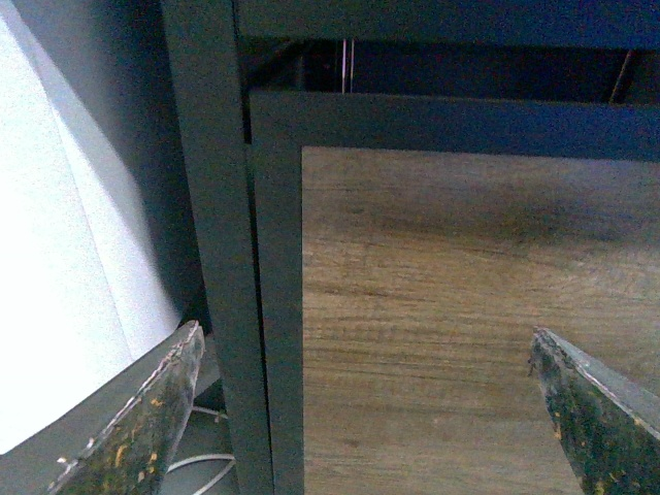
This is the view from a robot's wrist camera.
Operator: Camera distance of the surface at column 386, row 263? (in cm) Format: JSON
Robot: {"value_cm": 26}
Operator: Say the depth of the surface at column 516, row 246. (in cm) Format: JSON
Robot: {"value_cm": 25}
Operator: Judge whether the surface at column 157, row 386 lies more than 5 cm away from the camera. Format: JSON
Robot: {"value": true}
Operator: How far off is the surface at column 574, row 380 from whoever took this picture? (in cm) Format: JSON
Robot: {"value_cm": 8}
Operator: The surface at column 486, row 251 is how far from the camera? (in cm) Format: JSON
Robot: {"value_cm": 25}
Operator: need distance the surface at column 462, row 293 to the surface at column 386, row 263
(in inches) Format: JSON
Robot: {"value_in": 2}
